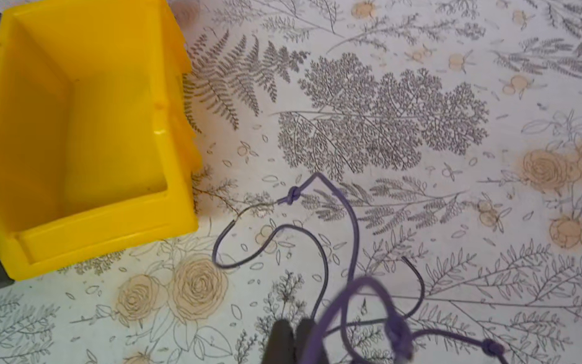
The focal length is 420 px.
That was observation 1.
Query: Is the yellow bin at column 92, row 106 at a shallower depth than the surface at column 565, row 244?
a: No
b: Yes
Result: a
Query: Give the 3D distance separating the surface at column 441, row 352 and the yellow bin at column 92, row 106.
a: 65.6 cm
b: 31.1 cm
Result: b
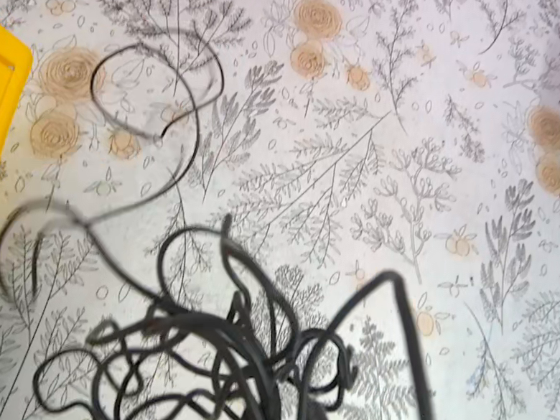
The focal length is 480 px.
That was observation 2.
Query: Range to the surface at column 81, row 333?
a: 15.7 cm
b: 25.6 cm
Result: b
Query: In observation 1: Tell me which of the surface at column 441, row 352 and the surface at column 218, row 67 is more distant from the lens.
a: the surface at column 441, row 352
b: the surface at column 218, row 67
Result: b
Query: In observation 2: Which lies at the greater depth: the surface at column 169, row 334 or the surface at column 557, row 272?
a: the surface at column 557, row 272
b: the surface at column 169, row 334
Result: a
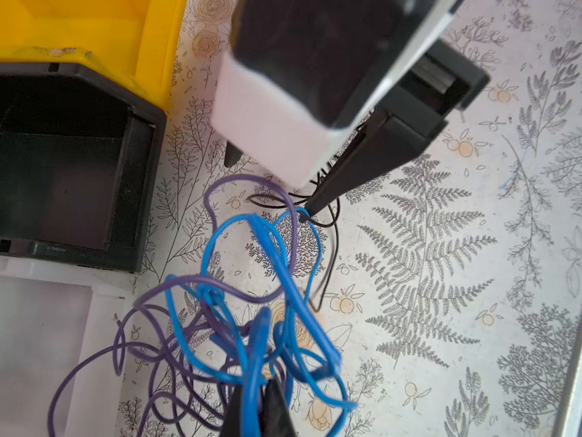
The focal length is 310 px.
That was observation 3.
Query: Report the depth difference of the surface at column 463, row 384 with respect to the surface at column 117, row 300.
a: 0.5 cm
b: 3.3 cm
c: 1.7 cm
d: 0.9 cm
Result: b
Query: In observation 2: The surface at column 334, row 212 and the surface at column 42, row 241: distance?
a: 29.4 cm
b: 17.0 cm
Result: b
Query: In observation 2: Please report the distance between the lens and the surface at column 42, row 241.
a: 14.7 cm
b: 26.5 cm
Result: b
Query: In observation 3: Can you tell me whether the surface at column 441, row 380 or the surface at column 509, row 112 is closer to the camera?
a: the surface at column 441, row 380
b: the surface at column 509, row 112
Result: a
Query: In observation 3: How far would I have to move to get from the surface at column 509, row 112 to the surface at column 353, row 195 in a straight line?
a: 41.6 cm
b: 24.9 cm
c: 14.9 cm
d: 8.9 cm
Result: c
